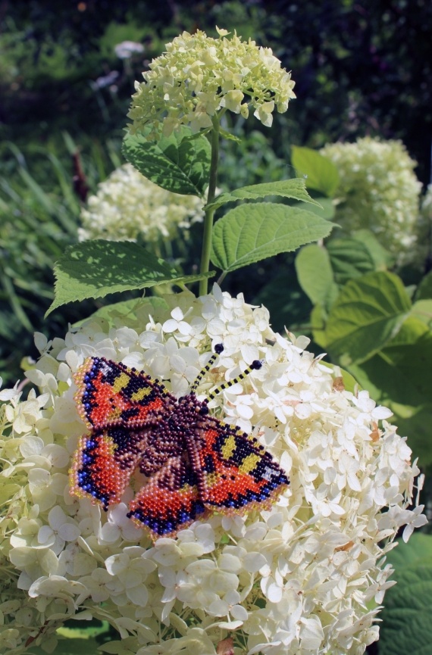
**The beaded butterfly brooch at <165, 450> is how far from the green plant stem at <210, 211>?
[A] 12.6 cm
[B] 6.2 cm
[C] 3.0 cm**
[A] 12.6 cm

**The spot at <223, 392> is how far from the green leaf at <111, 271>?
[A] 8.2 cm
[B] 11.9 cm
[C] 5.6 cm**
[A] 8.2 cm

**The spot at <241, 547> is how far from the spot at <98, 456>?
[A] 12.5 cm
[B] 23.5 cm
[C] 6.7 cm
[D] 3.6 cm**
[C] 6.7 cm

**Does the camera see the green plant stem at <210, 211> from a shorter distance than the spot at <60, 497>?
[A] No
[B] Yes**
[A] No

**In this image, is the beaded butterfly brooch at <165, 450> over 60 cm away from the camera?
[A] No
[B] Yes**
[A] No

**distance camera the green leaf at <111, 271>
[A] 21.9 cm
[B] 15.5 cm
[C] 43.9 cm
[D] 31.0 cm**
[C] 43.9 cm

